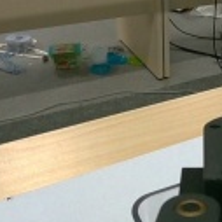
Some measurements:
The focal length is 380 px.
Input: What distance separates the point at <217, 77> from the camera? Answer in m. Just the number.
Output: 1.790
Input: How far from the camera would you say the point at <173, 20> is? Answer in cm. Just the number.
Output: 243.9
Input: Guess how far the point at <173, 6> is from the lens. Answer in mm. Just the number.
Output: 1681
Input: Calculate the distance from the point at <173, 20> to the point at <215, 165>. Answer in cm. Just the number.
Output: 246.0
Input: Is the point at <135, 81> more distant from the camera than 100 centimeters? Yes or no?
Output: yes
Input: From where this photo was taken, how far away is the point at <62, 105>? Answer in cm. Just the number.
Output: 171.1
